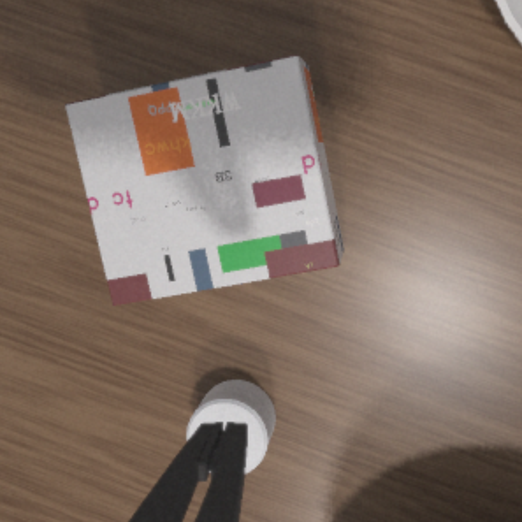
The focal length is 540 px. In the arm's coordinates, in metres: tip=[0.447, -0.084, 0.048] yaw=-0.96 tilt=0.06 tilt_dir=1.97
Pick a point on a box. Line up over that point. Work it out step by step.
Box: pixel (208, 181)
Going straight down, the gripper lands at: (299, 288)
Error right in the image ≈ -0.032 m
Error up in the image ≈ 0.055 m
Image right, in the arm's axes = (cos(yaw), sin(yaw)) = (cos(-0.96), sin(-0.96)) = (0.574, -0.819)
Image up, in the arm's axes = (-sin(yaw), cos(yaw)) = (0.819, 0.574)
Move = error right * image right + error up * image up = -0.032 * (0.574, -0.819) + 0.055 * (0.819, 0.574) = (0.027, 0.058) m
Goal = tip + move = (0.447, -0.084) + (0.027, 0.058) = (0.474, -0.026) m
Distance to move = sqrt(0.027^2 + 0.058^2) = 0.064 m
Lined up already (within 0.02 m)? 0.064 >= 0.02, so no
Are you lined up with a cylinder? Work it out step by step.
Cylinder: pixel (239, 406)
Going straight down, the gripper lands at: (299, 288)
Error right in the image ≈ -0.025 m
Error up in the image ≈ -0.050 m
Image right, in the arm's axes = (cos(yaw), sin(yaw)) = (cos(-0.96), sin(-0.96)) = (0.574, -0.819)
Image up, in the arm's axes = (-sin(yaw), cos(yaw)) = (0.819, 0.574)
Move = error right * image right + error up * image up = -0.025 * (0.574, -0.819) + (-0.050) * (0.819, 0.574) = (-0.055, -0.008) m
Goal = tip + move = (0.447, -0.084) + (-0.055, -0.008) = (0.392, -0.092) m
Distance to move = sqrt((-0.055)^2 + (-0.008)^2) = 0.056 m
Lined up (within 0.02 m)? 0.056 >= 0.02, so no
